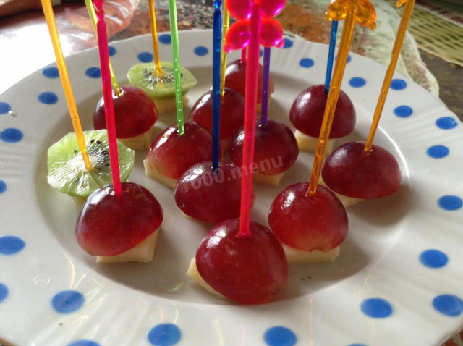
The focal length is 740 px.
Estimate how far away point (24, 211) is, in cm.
25.7
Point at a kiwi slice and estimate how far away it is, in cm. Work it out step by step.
Position in the image: (75, 166)
Edge pixels: (48, 170), (134, 154)
Apparent size = sqrt((134 - 48)^2 + (170 - 154)^2) = 87 px
Physical size ≈ 3.2 cm
Depth = focal length * physical size / apparent size = 740 * 3.2 / 87 = 27.2 cm
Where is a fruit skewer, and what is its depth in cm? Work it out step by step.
Position in the image: (268, 136)
Edge pixels: (268, 182), (275, 22)
Apparent size = sqrt((275 - 268)^2 + (182 - 22)^2) = 160 px
Physical size ≈ 6.0 cm
Depth = focal length * physical size / apparent size = 740 * 6.0 / 160 = 27.8 cm
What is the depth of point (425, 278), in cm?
23.9
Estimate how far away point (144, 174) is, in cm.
28.9
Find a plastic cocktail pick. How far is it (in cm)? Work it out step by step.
Position in the image: (265, 86)
Edge pixels: (264, 127), (267, 47)
Apparent size = sqrt((267 - 264)^2 + (127 - 47)^2) = 80 px
Physical size ≈ 2.9 cm
Depth = focal length * physical size / apparent size = 740 * 2.9 / 80 = 26.8 cm
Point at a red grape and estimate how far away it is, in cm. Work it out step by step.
Position in the image: (242, 263)
Edge pixels: (202, 242), (284, 283)
Apparent size = sqrt((284 - 202)^2 + (283 - 242)^2) = 92 px
Physical size ≈ 2.9 cm
Depth = focal length * physical size / apparent size = 740 * 2.9 / 92 = 23.3 cm
